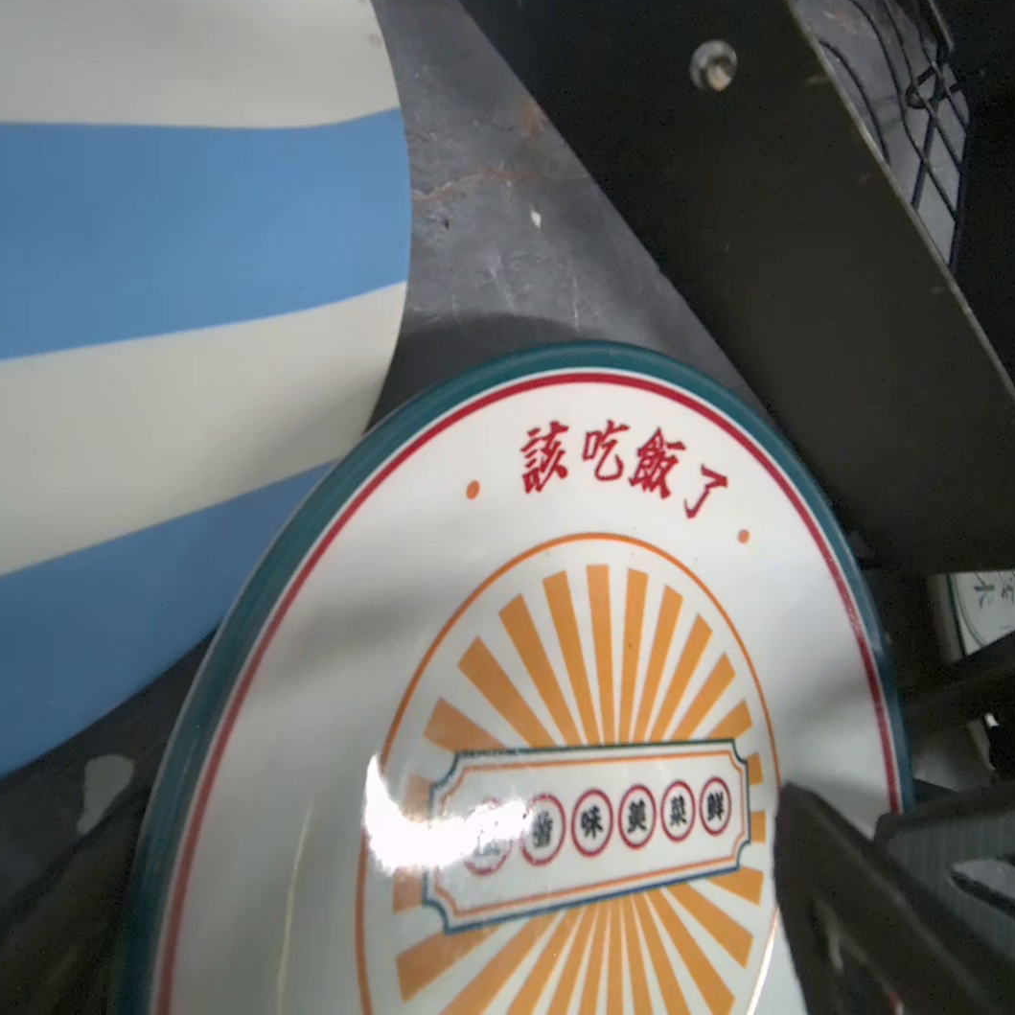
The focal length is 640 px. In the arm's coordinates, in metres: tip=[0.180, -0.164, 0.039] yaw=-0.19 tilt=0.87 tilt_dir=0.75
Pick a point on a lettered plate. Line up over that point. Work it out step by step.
Lettered plate: pixel (550, 637)
Spot straight below the gripper: (383, 779)
Error right in the image ≈ 0.038 m
Error up in the image ≈ 0.021 m
Image right, in the arm's axes = (cos(yaw), sin(yaw)) = (cos(-0.19), sin(-0.19)) = (0.982, -0.189)
Image up, in the arm's axes = (-sin(yaw), cos(yaw)) = (0.189, 0.982)
Move = error right × image right + error up × image up = 0.038 × (0.982, -0.189) + 0.021 × (0.189, 0.982) = (0.041, 0.013) m
Target = tip + move = (0.180, -0.164) + (0.041, 0.013) = (0.221, -0.151) m
Distance to move = √(0.041² + 0.013²) = 0.043 m
Lined up to begin with (within 0.02 m)? 0.043 ≥ 0.02, so no
